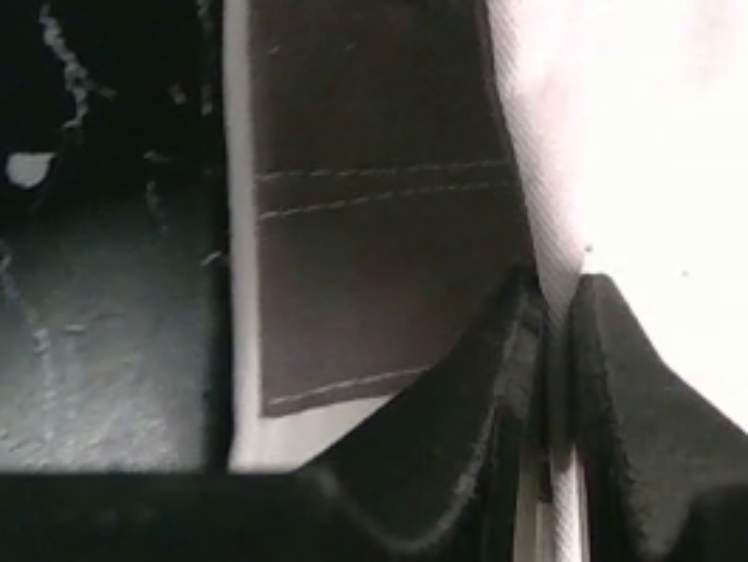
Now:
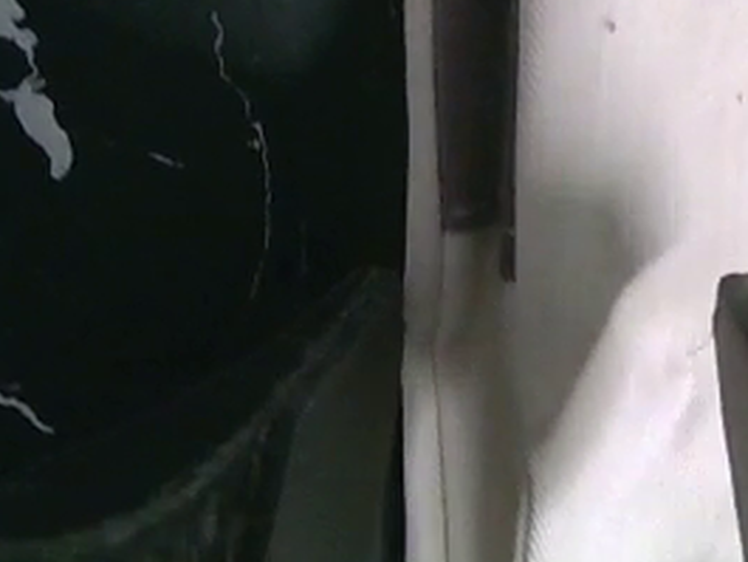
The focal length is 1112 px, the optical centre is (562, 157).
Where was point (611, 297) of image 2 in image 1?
hidden
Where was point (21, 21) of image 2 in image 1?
out of view
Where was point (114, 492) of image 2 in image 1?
on the gripper
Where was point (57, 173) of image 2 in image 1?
out of view
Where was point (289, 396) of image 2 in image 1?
on the gripper
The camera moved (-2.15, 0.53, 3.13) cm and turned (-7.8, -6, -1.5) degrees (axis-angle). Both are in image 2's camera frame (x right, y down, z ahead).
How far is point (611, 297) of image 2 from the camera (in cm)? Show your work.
Match in image 1: hidden, so can't triangulate
Depth by eye: about 15.4 cm
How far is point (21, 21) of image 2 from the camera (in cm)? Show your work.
Match in image 1: out of view, so can't triangulate
Depth by eye: about 12.2 cm
